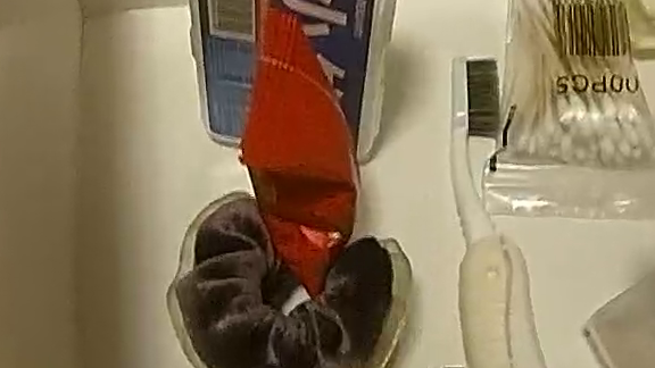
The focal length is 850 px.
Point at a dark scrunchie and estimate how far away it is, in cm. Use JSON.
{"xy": [235, 293], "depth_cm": 21.6}
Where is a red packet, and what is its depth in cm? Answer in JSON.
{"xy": [299, 144], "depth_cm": 20.5}
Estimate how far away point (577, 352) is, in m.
0.250
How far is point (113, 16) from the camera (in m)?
0.304
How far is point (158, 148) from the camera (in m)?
0.279
